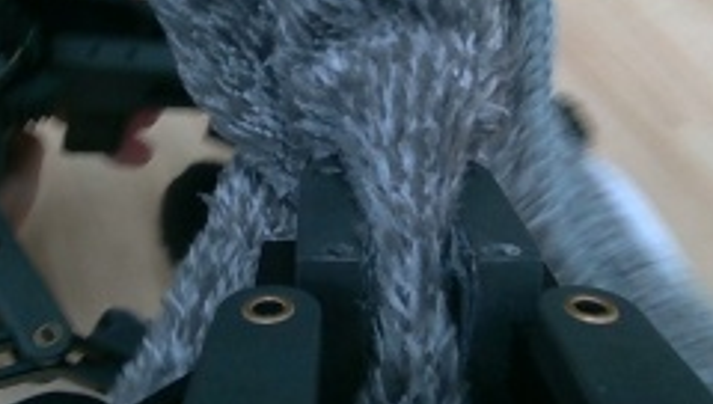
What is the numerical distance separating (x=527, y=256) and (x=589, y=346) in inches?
0.53

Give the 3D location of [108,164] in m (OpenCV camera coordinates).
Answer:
(-0.110, -0.017, 0.282)

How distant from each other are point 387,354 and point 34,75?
0.143 meters

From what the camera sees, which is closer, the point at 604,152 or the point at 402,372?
the point at 402,372

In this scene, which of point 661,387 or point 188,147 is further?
point 188,147

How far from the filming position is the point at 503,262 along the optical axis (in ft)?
0.253

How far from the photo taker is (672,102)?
0.272 metres

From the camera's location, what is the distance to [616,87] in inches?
10.93

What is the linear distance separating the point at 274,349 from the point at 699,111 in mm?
259

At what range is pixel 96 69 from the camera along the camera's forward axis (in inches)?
7.09

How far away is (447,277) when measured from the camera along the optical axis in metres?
0.083

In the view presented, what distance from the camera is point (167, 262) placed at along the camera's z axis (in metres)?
0.259

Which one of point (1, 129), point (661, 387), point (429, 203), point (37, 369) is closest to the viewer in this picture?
point (661, 387)

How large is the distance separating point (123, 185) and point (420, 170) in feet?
0.725

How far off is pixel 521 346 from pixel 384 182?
0.026m

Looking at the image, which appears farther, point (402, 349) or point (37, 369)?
point (37, 369)

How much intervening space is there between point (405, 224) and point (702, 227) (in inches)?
8.12

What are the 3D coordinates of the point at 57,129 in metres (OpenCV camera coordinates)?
(-0.138, -0.034, 0.292)

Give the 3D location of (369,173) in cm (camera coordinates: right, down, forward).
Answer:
(0.2, -0.4, 8.6)

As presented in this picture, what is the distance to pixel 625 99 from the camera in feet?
0.902

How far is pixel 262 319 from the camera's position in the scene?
0.070m

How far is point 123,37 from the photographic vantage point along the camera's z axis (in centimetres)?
19.0

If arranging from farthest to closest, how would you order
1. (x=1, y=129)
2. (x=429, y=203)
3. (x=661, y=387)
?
(x=1, y=129)
(x=429, y=203)
(x=661, y=387)
